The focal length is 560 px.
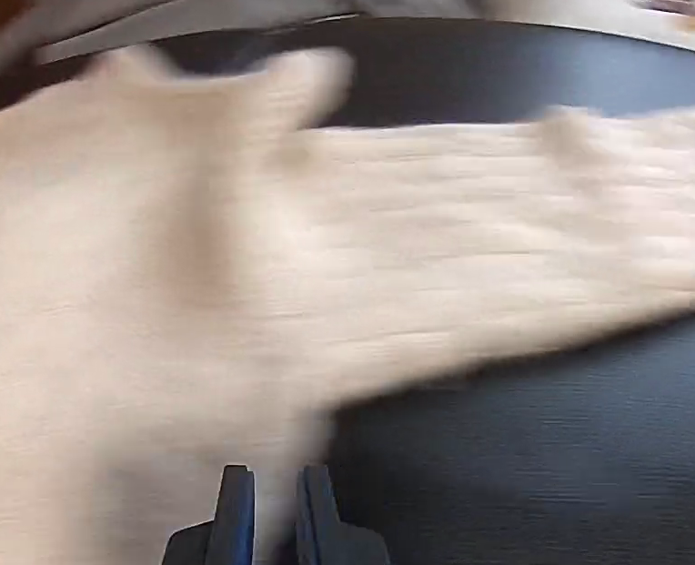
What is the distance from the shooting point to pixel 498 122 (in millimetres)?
296

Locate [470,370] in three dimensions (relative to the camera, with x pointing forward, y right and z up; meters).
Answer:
(0.193, 0.044, -0.030)

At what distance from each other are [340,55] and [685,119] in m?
0.231

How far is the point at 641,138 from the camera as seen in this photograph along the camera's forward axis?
264 mm

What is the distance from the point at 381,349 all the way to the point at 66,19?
2.810ft

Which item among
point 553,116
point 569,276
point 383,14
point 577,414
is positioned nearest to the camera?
point 577,414

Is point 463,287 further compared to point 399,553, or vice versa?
point 463,287

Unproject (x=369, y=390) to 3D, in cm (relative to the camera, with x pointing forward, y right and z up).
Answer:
(18.7, 0.8, -3.6)

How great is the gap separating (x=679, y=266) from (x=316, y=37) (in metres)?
0.309

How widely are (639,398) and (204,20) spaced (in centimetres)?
67.4

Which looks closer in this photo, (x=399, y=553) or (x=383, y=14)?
(x=399, y=553)

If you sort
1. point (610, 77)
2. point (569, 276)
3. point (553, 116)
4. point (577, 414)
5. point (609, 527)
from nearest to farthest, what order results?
point (609, 527) → point (577, 414) → point (569, 276) → point (553, 116) → point (610, 77)

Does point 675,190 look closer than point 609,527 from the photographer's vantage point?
No

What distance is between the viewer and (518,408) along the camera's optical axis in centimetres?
18.2

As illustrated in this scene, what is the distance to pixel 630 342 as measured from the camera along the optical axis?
0.632 ft

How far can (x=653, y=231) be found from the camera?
0.222 metres

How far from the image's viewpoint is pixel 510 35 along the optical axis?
1.209 feet

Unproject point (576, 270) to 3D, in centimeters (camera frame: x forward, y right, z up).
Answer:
(21.1, 9.1, 0.6)

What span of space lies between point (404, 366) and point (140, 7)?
29.03 inches

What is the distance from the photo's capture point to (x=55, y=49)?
2.309 feet

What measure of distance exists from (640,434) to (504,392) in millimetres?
52

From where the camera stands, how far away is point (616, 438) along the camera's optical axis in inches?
6.67

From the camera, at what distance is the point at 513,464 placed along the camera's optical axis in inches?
6.67
